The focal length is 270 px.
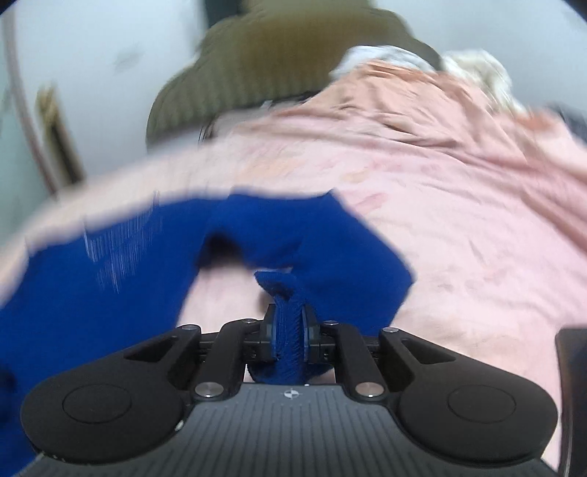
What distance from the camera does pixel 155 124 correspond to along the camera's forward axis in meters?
1.257

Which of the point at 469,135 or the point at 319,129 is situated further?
the point at 319,129

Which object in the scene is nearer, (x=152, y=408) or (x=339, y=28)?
(x=152, y=408)

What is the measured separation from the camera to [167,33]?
1.034 meters

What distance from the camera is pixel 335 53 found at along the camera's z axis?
4.343 ft

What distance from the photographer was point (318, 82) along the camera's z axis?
1.409 meters

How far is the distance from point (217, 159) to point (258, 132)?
5.34 inches

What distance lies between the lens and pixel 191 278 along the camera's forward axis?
0.695ft

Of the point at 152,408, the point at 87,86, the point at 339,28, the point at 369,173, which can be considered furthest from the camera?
the point at 339,28

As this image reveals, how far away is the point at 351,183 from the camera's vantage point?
27.3 cm

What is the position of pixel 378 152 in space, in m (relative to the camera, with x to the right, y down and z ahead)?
(0.107, -0.120, 0.318)

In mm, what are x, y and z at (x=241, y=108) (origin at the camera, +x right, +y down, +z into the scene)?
(-260, -705, 1246)

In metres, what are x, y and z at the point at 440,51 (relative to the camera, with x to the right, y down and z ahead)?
(1.128, -1.507, 1.461)

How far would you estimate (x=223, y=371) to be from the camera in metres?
0.063

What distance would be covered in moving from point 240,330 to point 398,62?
770 mm

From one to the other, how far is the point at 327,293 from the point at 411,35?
210.8cm

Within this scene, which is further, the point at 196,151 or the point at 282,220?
the point at 196,151

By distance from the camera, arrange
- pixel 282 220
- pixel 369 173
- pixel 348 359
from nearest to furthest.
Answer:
pixel 348 359 → pixel 282 220 → pixel 369 173

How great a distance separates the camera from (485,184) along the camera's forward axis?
0.217 metres

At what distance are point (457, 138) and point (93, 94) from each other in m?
1.697

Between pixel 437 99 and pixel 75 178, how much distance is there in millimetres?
1555

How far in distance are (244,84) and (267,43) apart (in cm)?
27.7

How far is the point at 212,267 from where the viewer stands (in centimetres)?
21.2
